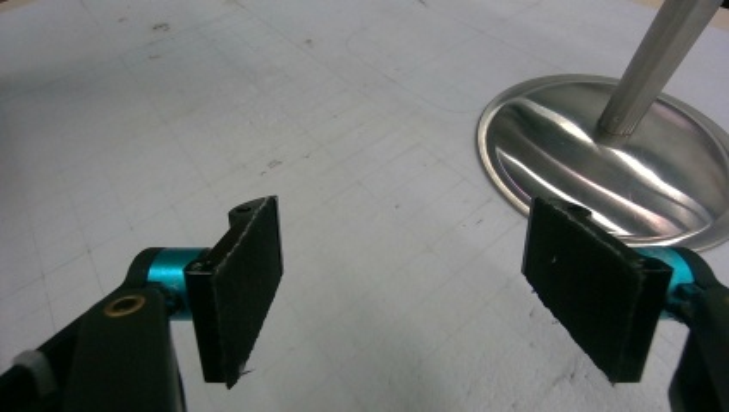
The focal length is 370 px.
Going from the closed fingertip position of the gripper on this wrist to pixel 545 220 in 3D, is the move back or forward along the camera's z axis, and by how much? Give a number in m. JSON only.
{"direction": "back", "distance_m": 0.017}

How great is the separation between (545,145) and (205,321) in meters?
0.208

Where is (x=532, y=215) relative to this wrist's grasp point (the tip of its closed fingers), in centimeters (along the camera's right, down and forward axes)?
(4.0, -0.6, -0.6)

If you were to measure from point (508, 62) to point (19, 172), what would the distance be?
13.83 inches

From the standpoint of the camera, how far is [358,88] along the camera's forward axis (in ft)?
0.906

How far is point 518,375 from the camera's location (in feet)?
0.486

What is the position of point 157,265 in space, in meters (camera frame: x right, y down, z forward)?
(-0.042, 0.012, 0.076)

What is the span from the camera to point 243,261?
0.080 m

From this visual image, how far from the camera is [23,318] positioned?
183mm

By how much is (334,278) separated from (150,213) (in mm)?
120

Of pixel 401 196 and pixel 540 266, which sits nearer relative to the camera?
pixel 540 266

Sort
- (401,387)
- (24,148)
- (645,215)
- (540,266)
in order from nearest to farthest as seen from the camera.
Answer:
(540,266)
(401,387)
(645,215)
(24,148)

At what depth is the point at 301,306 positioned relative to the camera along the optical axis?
17.5 cm

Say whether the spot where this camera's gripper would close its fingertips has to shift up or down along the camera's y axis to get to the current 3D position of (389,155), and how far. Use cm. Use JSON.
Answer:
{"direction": "up", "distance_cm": 4.0}

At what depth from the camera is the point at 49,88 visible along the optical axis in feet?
1.002

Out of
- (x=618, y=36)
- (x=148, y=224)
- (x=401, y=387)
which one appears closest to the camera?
(x=401, y=387)

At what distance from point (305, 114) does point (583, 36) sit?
228mm

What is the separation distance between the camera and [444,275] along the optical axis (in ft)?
0.586

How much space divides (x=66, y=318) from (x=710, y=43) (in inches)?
17.52

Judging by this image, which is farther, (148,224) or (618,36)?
(618,36)

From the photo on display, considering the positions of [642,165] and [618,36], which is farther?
[618,36]

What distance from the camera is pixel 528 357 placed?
15.2cm

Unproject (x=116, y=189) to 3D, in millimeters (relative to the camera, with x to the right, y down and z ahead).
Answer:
(-154, -11, 231)

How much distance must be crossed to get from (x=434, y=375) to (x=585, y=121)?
176 mm

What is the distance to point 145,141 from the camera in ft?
0.843

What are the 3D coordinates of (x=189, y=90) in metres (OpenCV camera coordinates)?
(-0.135, -0.091, 0.290)

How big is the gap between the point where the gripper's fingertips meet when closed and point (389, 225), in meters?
0.087
